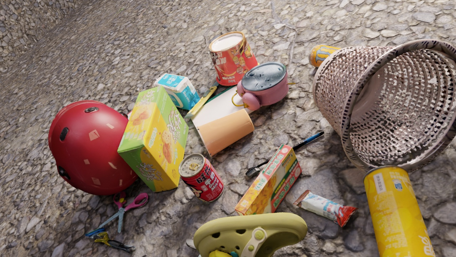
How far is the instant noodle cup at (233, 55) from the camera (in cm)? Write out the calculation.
Edges: (214, 38), (237, 84)
Real size ≈ 14.7 cm
Size in the image = sqrt((237 - 214)^2 + (84 - 38)^2) = 51 px
Focal length ≈ 330 px
Distance = focal length * real size / size in the image = 330 * 14.7 / 51 = 95.1 cm
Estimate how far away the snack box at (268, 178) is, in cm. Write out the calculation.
Edges: (291, 146), (241, 215)
Real size ≈ 15.7 cm
Size in the image = sqrt((291 - 241)^2 + (215 - 146)^2) = 85 px
Distance = focal length * real size / size in the image = 330 * 15.7 / 85 = 61.0 cm
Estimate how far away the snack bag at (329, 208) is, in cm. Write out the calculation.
Edges: (298, 197), (349, 217)
Real size ≈ 9.5 cm
Size in the image = sqrt((349 - 298)^2 + (217 - 197)^2) = 55 px
Distance = focal length * real size / size in the image = 330 * 9.5 / 55 = 57.0 cm
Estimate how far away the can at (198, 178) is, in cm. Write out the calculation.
Edges: (186, 157), (216, 199)
Real size ≈ 10.9 cm
Size in the image = sqrt((216 - 186)^2 + (199 - 157)^2) = 52 px
Distance = focal length * real size / size in the image = 330 * 10.9 / 52 = 69.2 cm
